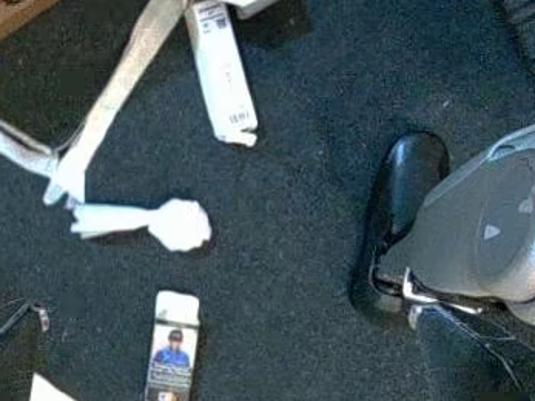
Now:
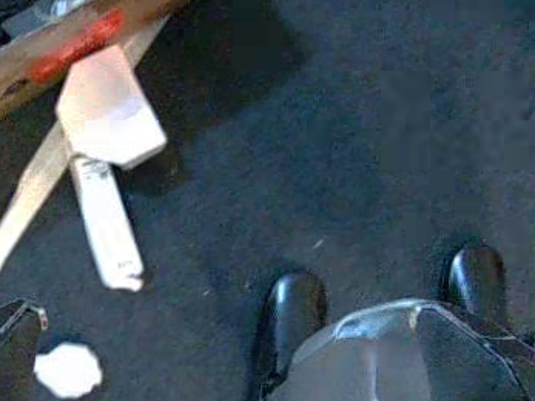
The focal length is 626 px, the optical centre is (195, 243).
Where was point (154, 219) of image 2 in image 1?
[270, 74]
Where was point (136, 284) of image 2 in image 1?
[250, 139]
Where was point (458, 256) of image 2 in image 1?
out of view
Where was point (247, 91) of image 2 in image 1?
out of view
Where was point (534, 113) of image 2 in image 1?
out of view
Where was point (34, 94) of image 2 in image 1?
out of view
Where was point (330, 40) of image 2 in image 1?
out of view
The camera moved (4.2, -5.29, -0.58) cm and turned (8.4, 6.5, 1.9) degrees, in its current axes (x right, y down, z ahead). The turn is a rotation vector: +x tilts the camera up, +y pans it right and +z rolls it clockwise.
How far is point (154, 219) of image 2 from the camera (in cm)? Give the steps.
Match in image 1: (270, 74)
Lens distortion: small
Without the rotation = (270, 74) rotated by (-8.4, -6.5, -1.9) degrees = (193, 169)
Shift in y = 169 - 219 = -50 px
Pixels from centre = 169 - 243 = -74 px
Depth = (focal length * move down - pixels from centre * move ahead) / shift = (626 * (-5.29) - (-74) * (-0.58)) / (-50) = (-3311.54 - 42.92) / (-50) = -3354.46 / (-50) = 67.1 cm
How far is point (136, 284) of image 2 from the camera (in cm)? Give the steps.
Match in image 1: (250, 139)
Lens distortion: small
Without the rotation = (250, 139) rotated by (-8.4, -6.5, -1.9) degrees = (177, 231)
Shift in y = 231 - 284 = -53 px
Pixels from centre = 231 - 243 = -12 px
Depth = (focal length * move down - pixels from centre * move ahead) / shift = (626 * (-5.29) - (-12) * (-0.58)) / (-53) = (-3311.54 - 6.96) / (-53) = -3318.5 / (-53) = 62.6 cm
